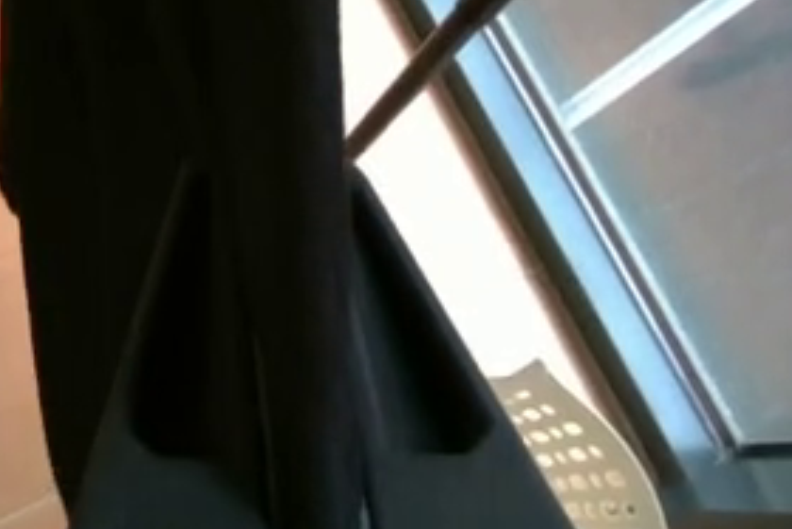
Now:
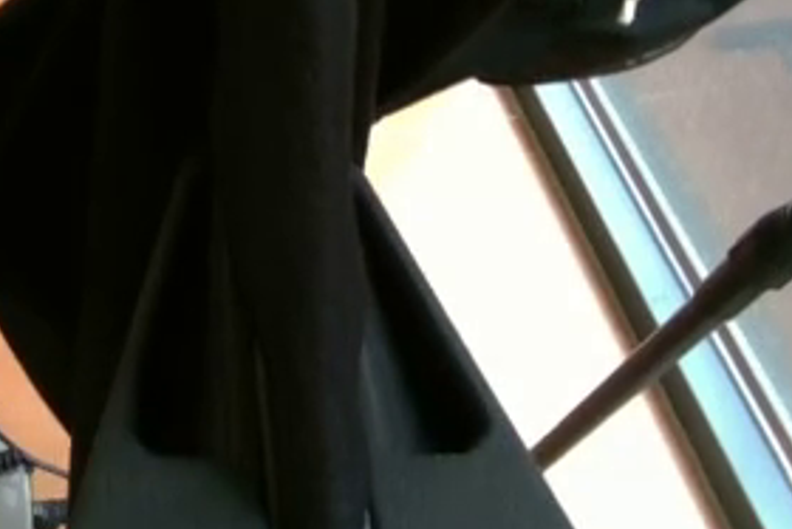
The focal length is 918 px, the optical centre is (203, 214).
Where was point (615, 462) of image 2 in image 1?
[404, 151]
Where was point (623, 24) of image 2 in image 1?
out of view
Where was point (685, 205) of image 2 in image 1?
out of view
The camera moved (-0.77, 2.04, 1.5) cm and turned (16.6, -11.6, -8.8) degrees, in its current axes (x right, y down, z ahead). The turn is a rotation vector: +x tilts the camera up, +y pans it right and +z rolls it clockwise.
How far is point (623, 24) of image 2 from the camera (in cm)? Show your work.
In image 1: out of view, so can't triangulate
Depth ≈ 62.4 cm
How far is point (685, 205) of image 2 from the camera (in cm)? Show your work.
In image 1: out of view, so can't triangulate
Depth ≈ 133.2 cm
